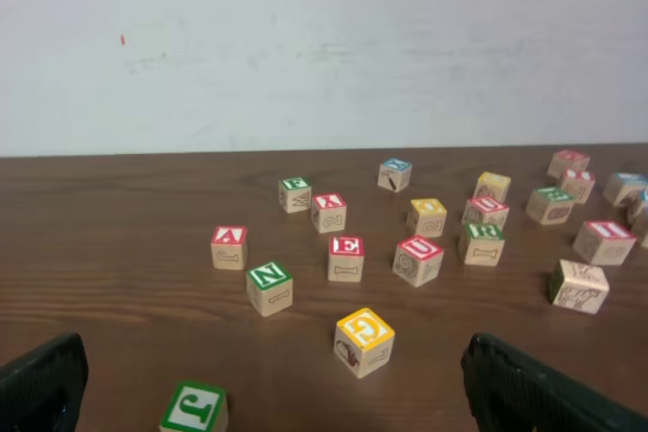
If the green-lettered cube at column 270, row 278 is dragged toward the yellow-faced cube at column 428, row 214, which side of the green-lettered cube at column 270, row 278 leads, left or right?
Right
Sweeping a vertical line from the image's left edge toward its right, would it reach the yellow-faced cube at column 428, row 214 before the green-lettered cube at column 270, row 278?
No
